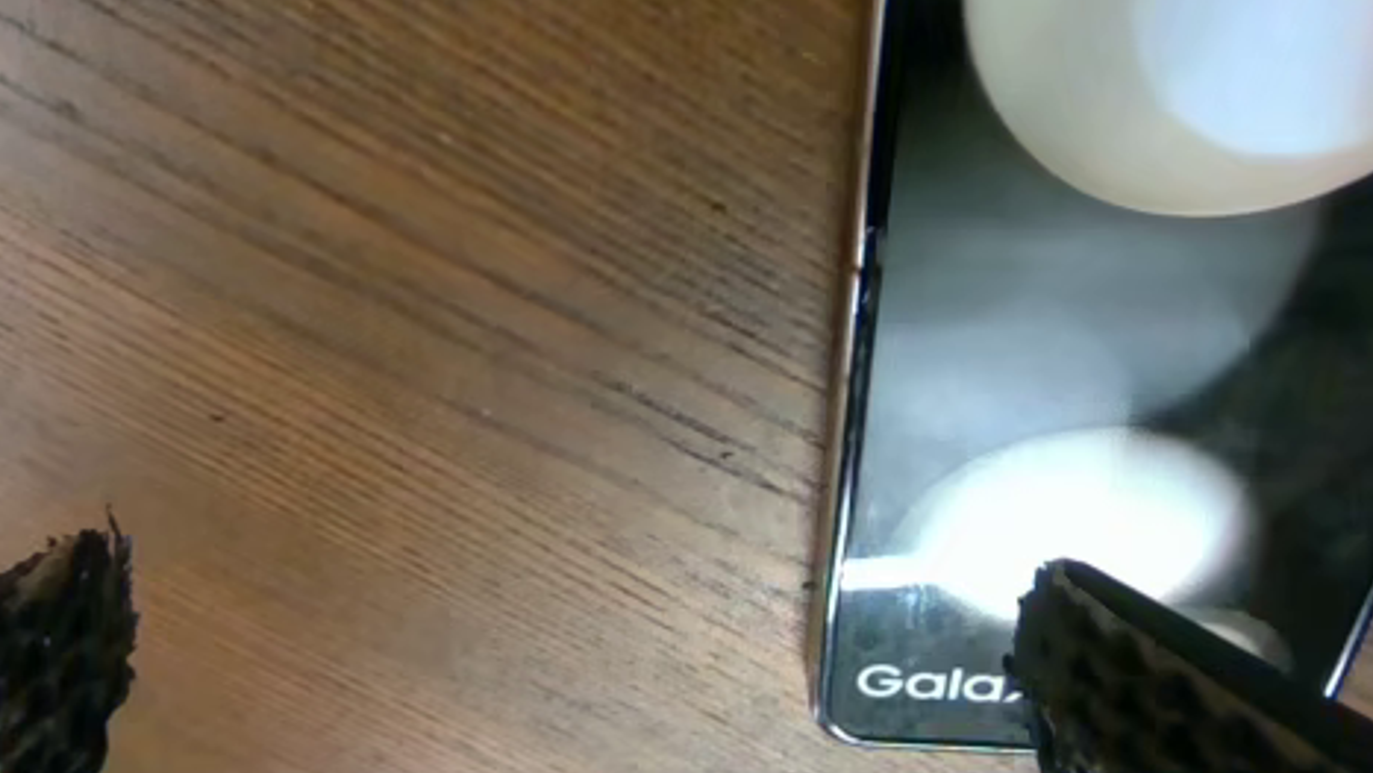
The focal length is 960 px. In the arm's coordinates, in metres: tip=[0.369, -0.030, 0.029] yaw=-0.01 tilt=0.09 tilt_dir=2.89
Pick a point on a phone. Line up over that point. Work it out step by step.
Phone: at (1156, 392)
Going straight down, the gripper lands at: (609, 394)
Error right in the image ≈ 0.066 m
Error up in the image ≈ 0.010 m
Image right, in the arm's axes = (cos(yaw), sin(yaw)) = (cos(-0.01), sin(-0.01)) = (1.000, -0.010)
Image up, in the arm's axes = (-sin(yaw), cos(yaw)) = (0.010, 1.000)
Move = error right × image right + error up × image up = 0.066 × (1.000, -0.010) + 0.010 × (0.010, 1.000) = (0.066, 0.009) m
Target = tip + move = (0.369, -0.030) + (0.066, 0.009) = (0.435, -0.021) m
Length of the move = √(0.066² + 0.009²) = 0.067 m
Lined up before moving (within 0.02 m)? 0.067 ≥ 0.02, so no
